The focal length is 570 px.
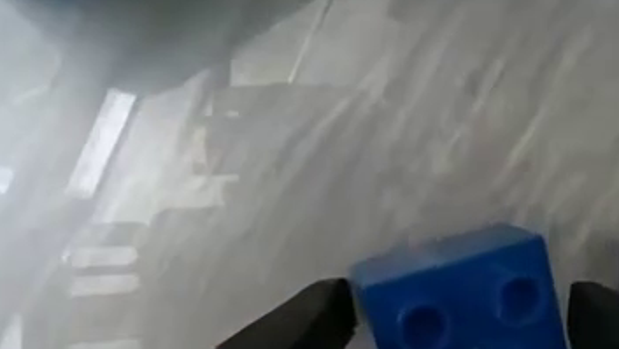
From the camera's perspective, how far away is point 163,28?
10.4cm

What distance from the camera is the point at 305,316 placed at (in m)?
0.087

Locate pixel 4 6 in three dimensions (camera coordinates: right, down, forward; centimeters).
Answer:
(-5.0, -2.8, 10.3)

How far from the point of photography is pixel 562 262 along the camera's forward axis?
0.108 meters

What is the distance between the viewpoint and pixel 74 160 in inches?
4.11

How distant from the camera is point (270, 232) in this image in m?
0.106

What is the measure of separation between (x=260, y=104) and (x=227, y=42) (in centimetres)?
1.2

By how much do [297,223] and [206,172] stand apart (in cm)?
1.9

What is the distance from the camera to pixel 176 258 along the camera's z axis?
10.6cm

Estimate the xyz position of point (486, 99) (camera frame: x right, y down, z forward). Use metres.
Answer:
(0.034, -0.014, 0.107)

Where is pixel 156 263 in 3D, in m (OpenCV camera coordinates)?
(-0.027, 0.016, 0.106)

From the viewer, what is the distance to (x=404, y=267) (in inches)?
3.72

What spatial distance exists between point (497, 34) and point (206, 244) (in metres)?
0.067

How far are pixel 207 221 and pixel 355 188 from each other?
0.090ft

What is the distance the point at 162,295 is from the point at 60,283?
0.017 m

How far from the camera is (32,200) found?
105 mm

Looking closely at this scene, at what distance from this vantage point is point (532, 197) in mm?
108

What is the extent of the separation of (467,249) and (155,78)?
6.2 centimetres
